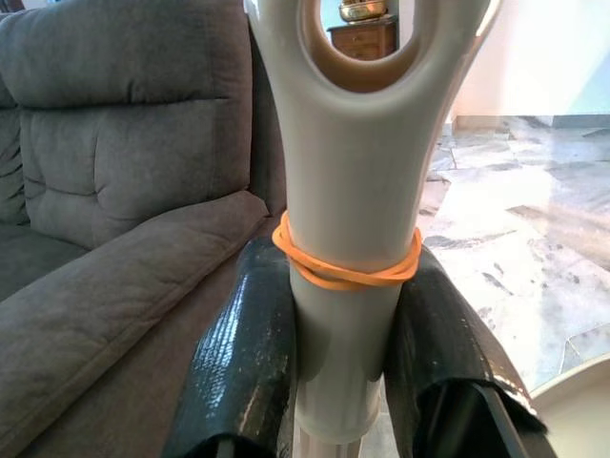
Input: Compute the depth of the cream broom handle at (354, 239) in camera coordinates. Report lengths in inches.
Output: 2.3in
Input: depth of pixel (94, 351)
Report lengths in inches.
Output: 18.5in
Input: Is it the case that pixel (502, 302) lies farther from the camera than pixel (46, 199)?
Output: Yep
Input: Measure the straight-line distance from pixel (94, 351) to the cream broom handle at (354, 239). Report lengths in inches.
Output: 20.1in
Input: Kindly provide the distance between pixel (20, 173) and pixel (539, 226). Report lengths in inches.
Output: 65.6in
